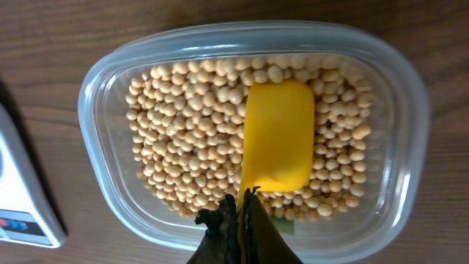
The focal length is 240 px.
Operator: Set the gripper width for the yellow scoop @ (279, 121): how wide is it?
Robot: 0.033 m
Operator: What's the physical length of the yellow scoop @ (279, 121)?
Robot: 0.053 m
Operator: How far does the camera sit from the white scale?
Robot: 0.262 m
